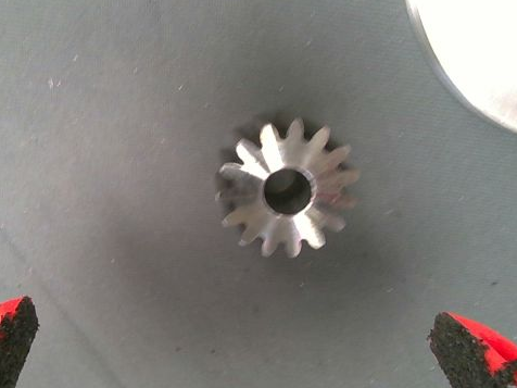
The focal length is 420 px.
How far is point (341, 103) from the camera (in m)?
0.14
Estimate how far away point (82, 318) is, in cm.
16.4
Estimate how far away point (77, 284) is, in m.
0.16
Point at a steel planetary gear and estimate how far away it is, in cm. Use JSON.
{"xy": [284, 190], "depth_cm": 14.4}
